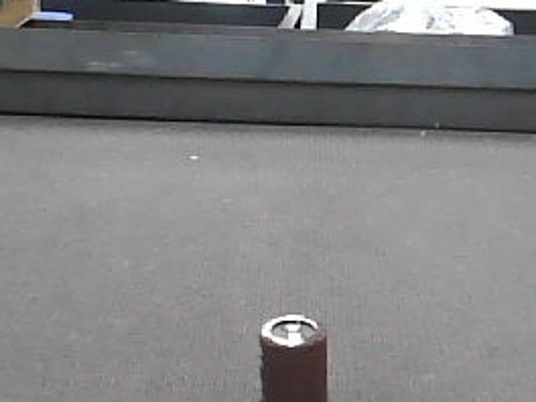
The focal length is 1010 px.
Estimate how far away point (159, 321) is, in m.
0.533
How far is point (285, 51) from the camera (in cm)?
89.4
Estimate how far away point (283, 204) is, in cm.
71.0
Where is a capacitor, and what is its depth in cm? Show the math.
Position in the image: (293, 368)
Opposite edges: (260, 372), (327, 372)
Size in pixels = 327 - 260 = 67 px
True size ≈ 2.9 cm
Distance = focal length * true size / size in pixels = 1010 * 2.9 / 67 = 43.7 cm
